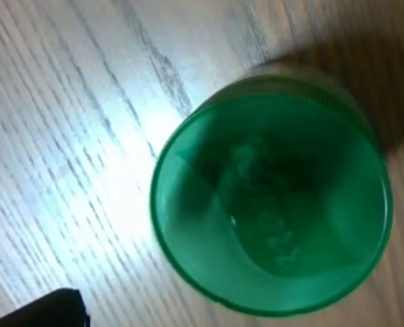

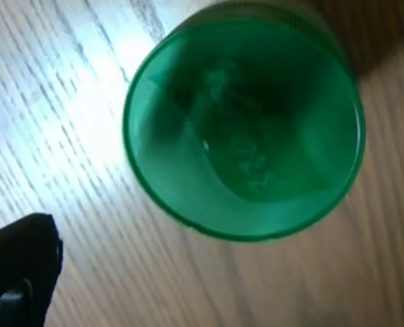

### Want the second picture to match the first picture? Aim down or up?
up

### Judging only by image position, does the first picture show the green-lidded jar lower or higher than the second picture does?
lower

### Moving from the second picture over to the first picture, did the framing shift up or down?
up

